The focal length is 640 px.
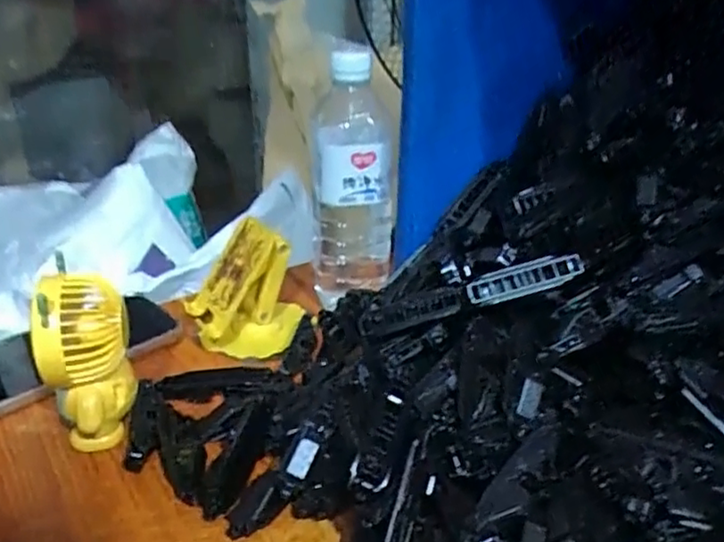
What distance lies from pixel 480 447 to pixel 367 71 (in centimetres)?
30.6

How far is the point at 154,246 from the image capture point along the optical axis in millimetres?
934

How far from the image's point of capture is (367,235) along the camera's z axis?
54.1cm

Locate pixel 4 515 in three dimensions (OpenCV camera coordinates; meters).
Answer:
(-0.200, 0.137, 0.357)

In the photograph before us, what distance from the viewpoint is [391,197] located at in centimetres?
52.3

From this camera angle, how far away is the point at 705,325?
319 mm

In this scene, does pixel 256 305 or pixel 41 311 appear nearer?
pixel 41 311

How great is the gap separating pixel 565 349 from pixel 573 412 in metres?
0.034

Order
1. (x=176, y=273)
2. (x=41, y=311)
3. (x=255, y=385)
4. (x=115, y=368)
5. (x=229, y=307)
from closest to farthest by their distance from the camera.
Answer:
1. (x=41, y=311)
2. (x=115, y=368)
3. (x=255, y=385)
4. (x=229, y=307)
5. (x=176, y=273)

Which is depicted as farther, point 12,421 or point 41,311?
point 12,421

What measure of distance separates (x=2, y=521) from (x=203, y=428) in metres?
0.118

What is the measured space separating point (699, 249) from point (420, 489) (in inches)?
7.86

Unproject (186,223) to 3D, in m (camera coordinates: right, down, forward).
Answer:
(-0.303, -0.083, 1.108)

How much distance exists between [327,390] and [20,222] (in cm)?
81.1

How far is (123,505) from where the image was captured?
0.361 m

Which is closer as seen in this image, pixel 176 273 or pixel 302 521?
pixel 302 521

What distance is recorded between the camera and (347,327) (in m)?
0.447

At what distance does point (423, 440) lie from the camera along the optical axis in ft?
1.126

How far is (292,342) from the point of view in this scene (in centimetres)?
49.5

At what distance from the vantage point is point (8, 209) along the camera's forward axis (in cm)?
101.6

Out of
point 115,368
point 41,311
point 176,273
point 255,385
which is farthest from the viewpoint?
point 176,273

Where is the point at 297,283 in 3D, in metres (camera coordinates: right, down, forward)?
(-0.061, 0.012, 0.600)

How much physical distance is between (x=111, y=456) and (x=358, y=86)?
32.2 cm
